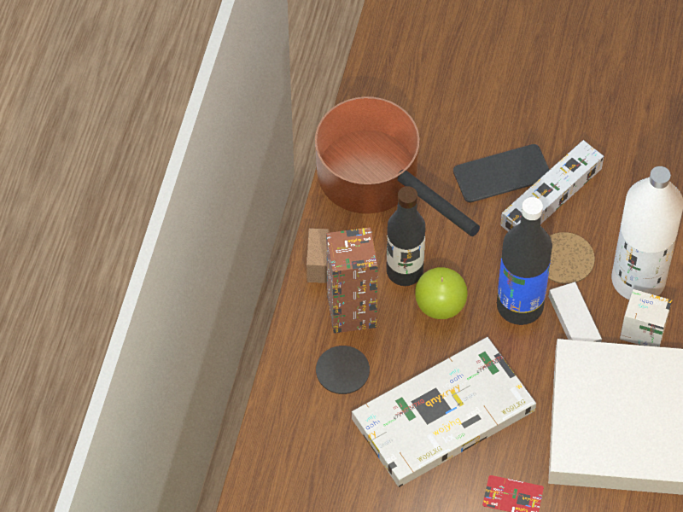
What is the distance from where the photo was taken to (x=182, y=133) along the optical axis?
378.9cm

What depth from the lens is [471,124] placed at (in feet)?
13.081

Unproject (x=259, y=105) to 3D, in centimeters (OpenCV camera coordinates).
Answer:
(-15.0, -27.7, 437.0)

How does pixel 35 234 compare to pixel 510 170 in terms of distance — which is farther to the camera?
pixel 35 234

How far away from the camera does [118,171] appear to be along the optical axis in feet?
16.299

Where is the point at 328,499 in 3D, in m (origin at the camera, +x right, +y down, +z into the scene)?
(-0.020, 0.373, 3.639)

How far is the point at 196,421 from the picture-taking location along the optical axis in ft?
14.399

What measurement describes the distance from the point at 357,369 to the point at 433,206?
28.7cm

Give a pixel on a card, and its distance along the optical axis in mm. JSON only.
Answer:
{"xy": [512, 495], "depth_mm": 3640}

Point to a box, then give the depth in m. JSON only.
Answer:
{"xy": [352, 280], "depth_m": 3.647}

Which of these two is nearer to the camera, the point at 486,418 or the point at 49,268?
the point at 486,418

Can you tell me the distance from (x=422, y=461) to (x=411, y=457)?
0.017 m

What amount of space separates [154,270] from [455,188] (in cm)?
54.1

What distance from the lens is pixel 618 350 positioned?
371.7 cm

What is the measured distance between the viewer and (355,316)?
3.747 m

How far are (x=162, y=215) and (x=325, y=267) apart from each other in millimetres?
278

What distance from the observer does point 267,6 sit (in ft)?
13.909

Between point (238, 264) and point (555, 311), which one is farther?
point (238, 264)

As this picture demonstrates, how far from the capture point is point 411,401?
369.2 cm
